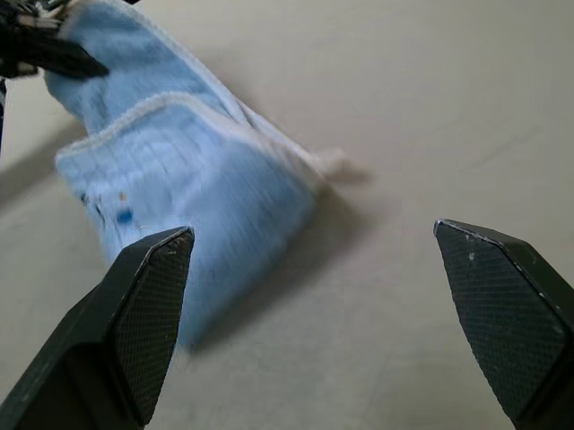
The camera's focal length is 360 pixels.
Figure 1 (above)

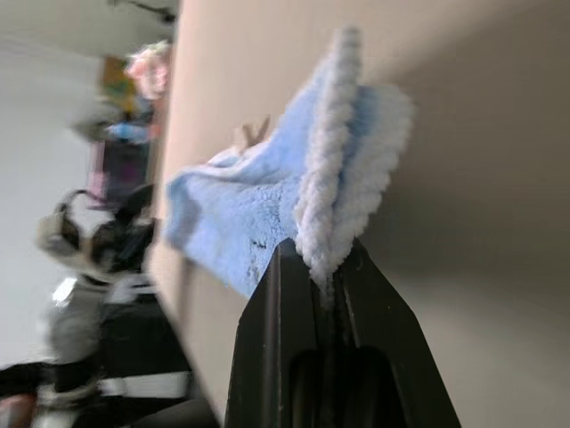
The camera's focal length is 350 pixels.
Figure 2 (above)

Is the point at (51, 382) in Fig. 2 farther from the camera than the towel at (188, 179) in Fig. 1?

yes

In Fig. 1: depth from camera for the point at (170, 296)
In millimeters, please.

~83 mm

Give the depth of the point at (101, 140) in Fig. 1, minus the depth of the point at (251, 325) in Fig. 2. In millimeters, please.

193 mm

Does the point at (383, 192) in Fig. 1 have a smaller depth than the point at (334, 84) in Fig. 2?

no

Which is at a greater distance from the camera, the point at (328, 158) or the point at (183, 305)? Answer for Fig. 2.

the point at (183, 305)

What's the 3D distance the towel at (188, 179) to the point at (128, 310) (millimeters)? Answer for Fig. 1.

~148 mm

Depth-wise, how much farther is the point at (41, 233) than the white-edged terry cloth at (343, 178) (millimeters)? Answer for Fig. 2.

~300 mm

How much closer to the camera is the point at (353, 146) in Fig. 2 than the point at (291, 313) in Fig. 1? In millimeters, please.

83 mm

